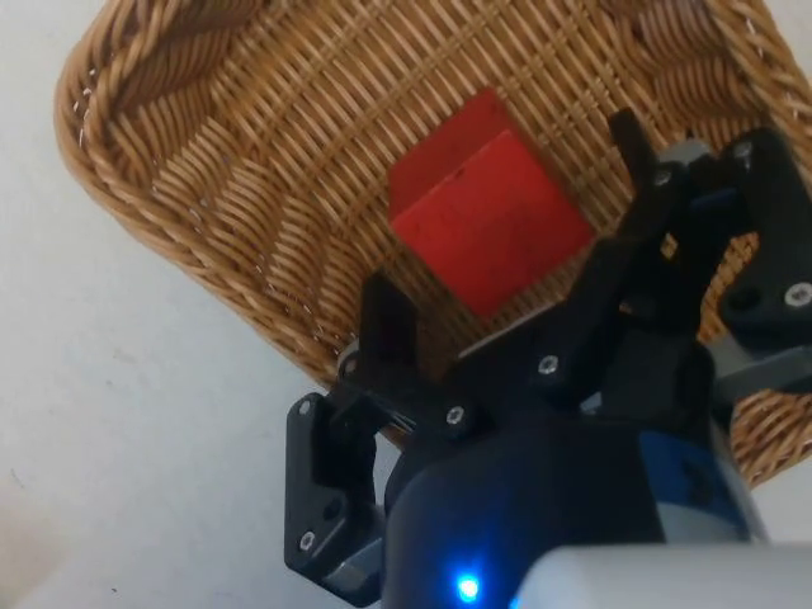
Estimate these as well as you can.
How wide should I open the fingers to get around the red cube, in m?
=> 0.049 m
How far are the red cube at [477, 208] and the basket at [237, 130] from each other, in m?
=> 0.102 m
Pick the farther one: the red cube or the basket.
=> the basket
